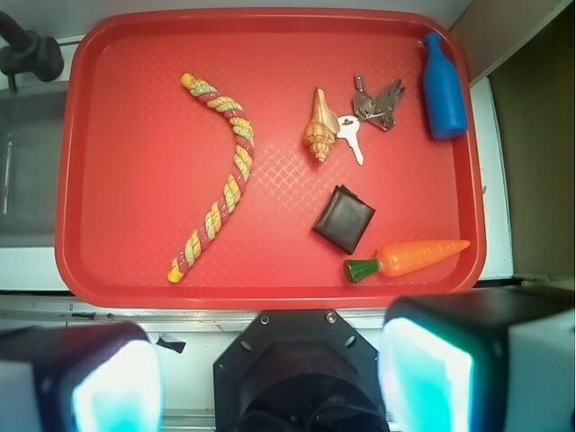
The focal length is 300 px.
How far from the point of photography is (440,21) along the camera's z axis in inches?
12.24

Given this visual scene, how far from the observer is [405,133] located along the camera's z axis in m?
0.300

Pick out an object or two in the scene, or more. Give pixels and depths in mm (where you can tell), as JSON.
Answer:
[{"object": "bottle", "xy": [444, 85], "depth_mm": 282}, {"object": "carrot", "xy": [409, 257], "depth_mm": 262}, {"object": "shell", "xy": [319, 133], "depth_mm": 262}, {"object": "rope", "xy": [242, 162]}, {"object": "tray", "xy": [126, 90], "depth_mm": 298}, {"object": "block", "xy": [344, 219], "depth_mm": 267}]

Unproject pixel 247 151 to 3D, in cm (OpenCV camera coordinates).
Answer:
(-2.5, -6.5, 28.0)

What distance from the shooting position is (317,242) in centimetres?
28.6

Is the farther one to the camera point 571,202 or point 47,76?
point 47,76

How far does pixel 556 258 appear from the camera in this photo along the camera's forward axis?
0.811 ft

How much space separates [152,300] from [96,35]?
0.918 feet

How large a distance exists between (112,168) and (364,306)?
0.905ft

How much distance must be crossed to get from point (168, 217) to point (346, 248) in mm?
169

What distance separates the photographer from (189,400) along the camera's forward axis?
27.4cm

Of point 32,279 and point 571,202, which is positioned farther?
point 32,279

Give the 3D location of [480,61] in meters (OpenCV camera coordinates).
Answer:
(0.211, -0.162, 0.282)

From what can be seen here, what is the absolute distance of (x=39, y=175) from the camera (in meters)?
0.291

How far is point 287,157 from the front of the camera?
0.294 metres

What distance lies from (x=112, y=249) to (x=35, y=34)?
24.0 centimetres

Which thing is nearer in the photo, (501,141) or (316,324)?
(316,324)

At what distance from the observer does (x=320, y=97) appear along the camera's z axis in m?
0.291
